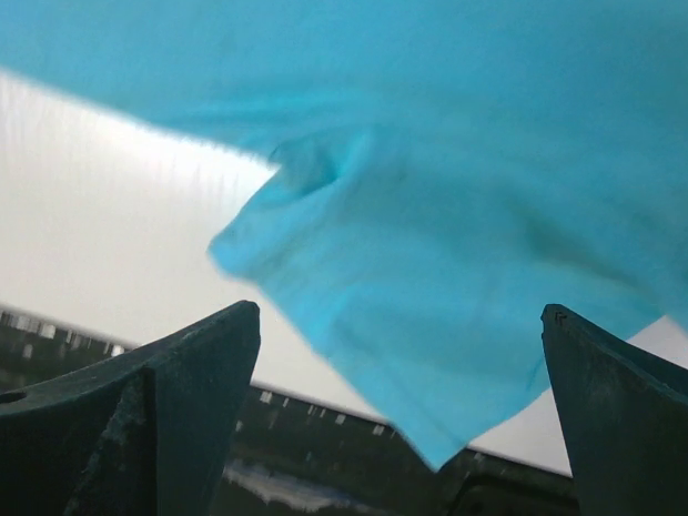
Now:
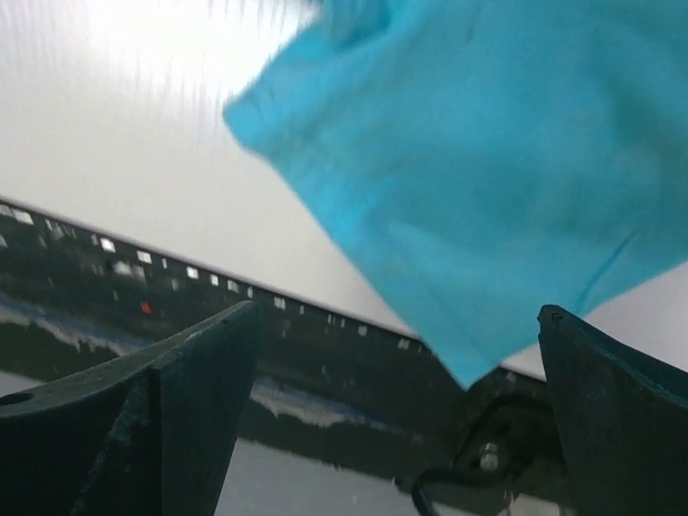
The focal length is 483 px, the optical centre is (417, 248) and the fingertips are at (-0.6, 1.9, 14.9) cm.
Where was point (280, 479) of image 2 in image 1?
out of view
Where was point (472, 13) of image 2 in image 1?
[398, 166]
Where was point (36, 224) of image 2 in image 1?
[56, 339]
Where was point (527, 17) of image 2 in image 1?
[443, 166]
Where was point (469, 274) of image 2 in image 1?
[429, 366]
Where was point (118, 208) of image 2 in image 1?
[125, 321]
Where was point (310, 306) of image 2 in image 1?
[293, 399]
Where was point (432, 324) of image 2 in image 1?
[401, 410]
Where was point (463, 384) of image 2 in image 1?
[433, 466]
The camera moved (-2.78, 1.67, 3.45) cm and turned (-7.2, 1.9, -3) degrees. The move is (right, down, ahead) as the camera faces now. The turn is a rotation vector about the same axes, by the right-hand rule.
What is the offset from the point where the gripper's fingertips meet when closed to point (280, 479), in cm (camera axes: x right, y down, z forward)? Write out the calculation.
In image 1: out of view, so can't triangulate
Depth ≈ 31.0 cm
Right of the camera ≈ -8.9 cm
Down from the camera ≈ 15.0 cm
Offset = (right, down, depth) − fingertips = (-8.9, 15.0, 31.0) − (-0.6, 1.9, 14.9) = (-8.3, 13.1, 16.1) cm
Between the fingers? no
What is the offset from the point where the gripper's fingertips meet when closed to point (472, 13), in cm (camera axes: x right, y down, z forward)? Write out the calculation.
In image 1: (398, 166)
Lens distortion: small
Without the rotation = (398, 166) rotated by (7.2, -1.9, 3) degrees = (387, 100)
Disparity in y = 100 − 13 = 87 px
Pixels from centre = 100 − 248 = -148 px
Depth = (focal length × move down − pixels from centre × move ahead) ÷ disparity = (483 × 1.67 − (-148) × 3.45) ÷ 87 = (806.61 − (-510.6)) ÷ 87 = 1317.21 ÷ 87 = 15.1 cm
Right of the camera = (x − centre x) × depth ÷ focal length = (472 − 417) × 15.1 ÷ 483 = 1.7 cm
Down from the camera = (y − centre y) × depth ÷ focal length = (13 − 248) × 15.1 ÷ 483 = -7.3 cm
Offset = (right, down, depth) − fingertips = (1.7, -7.3, 15.1) − (-0.6, 1.9, 14.9) = (2.3, -9.2, 0.2) cm
Between the fingers? no
